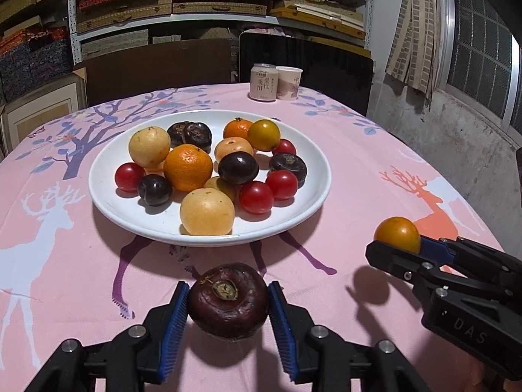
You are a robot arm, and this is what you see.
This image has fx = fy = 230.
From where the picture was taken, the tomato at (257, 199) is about 0.19 meters away.
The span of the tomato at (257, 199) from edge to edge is 0.03 meters.
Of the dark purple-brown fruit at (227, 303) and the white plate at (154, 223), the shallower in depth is the dark purple-brown fruit.
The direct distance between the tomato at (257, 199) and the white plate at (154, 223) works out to 0.09 meters.
